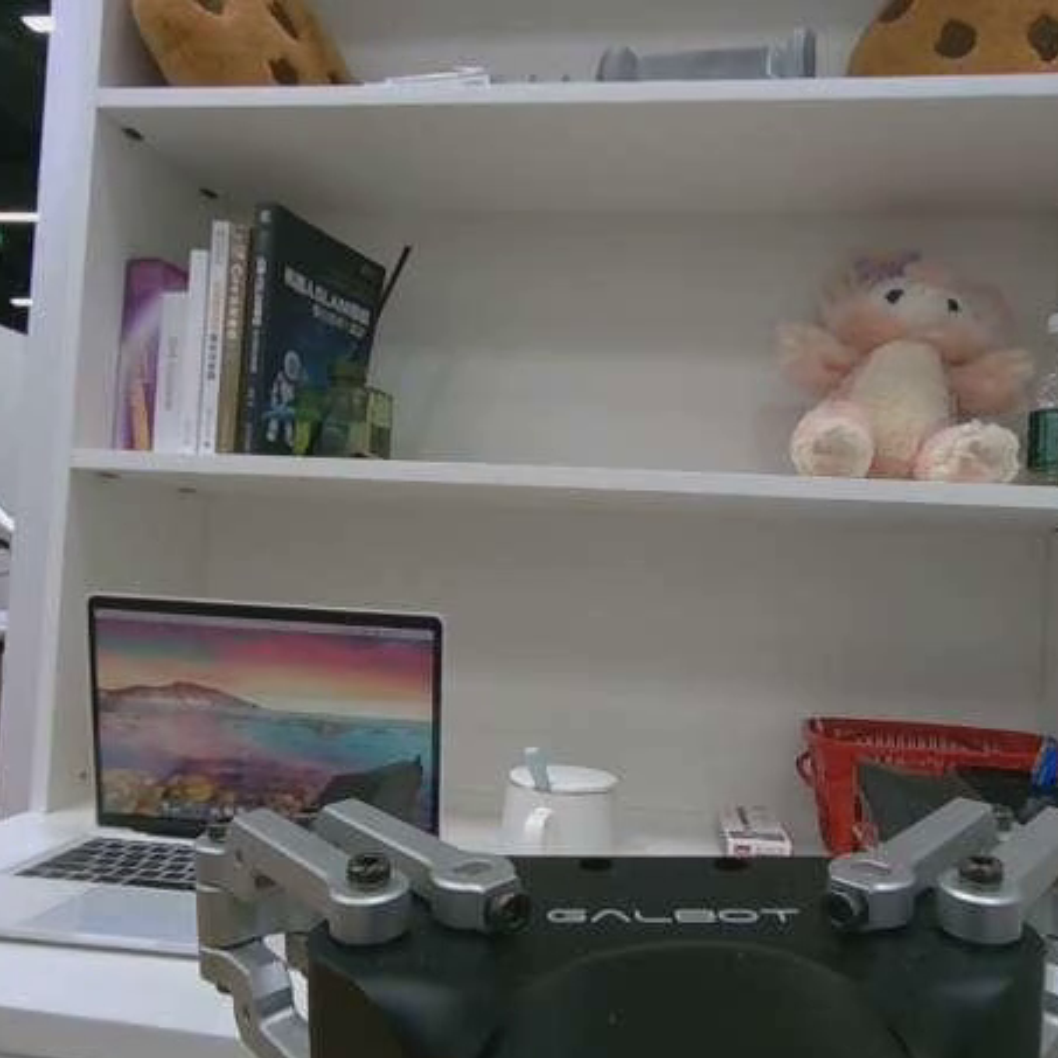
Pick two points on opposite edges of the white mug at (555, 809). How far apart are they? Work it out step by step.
True size ≈ 8.0 cm
Edges: (505, 809), (613, 809)
Size in the image = 613 − 505 = 108 px
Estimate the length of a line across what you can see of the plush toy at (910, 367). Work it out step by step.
True size ≈ 23.0 cm
Edges: (783, 367), (1031, 367)
Size in the image = 1031 − 783 = 248 px
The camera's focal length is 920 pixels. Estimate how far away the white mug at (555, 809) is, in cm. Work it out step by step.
Distance from the camera = focal length × true size ÷ size in the image = 920 × 8.0 ÷ 108 = 68.1 cm
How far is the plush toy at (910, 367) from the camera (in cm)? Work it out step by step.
Distance from the camera = focal length × true size ÷ size in the image = 920 × 23.0 ÷ 248 = 85.3 cm
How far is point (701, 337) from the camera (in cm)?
102.4
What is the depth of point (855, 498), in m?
0.763
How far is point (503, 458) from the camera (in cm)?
105.0
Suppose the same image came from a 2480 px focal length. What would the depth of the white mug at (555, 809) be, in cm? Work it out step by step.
Distance from the camera = focal length × true size ÷ size in the image = 2480 × 8.0 ÷ 108 = 183.7 cm
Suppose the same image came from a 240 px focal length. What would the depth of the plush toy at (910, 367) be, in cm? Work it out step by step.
Distance from the camera = focal length × true size ÷ size in the image = 240 × 23.0 ÷ 248 = 22.3 cm
